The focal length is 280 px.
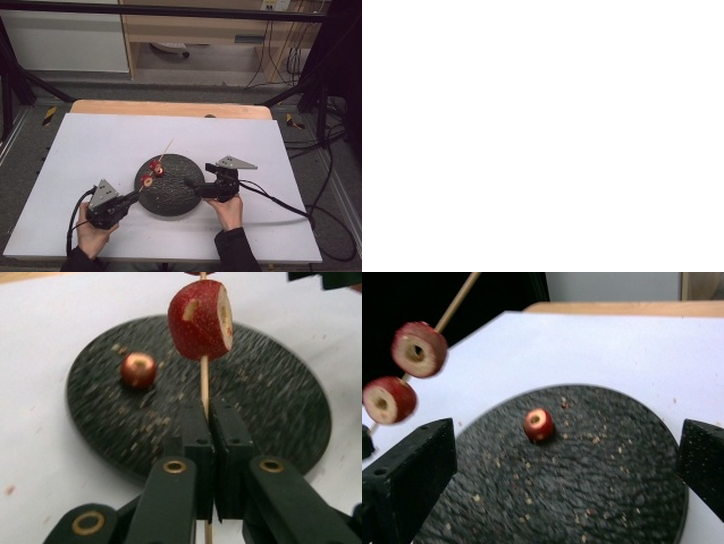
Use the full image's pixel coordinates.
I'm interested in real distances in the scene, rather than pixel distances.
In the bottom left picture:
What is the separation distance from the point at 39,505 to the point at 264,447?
151mm

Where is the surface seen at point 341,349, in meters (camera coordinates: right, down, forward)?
(0.189, -0.070, 0.326)

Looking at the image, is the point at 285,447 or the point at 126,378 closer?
the point at 285,447

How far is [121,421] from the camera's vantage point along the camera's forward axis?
0.197 m

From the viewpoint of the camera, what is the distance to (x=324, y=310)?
1.294ft

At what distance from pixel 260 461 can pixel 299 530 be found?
0.070 ft

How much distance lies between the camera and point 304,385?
23.9 centimetres

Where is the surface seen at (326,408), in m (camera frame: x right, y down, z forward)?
(0.115, 0.000, 0.217)

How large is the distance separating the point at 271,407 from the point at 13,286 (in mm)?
351

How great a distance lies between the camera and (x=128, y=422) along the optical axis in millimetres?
198

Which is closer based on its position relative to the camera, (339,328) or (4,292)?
(4,292)

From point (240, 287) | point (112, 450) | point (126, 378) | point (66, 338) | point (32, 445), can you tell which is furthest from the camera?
point (240, 287)

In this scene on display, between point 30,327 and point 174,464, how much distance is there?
0.292 meters

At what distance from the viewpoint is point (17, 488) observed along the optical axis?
0.169m

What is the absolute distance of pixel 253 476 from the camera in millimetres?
63

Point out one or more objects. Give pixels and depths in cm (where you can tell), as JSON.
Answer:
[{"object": "thin wooden skewer", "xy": [203, 384]}, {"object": "dark round plate", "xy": [276, 412], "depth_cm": 22.3}]

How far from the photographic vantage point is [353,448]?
8.73 inches

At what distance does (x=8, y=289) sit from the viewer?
34.4 cm
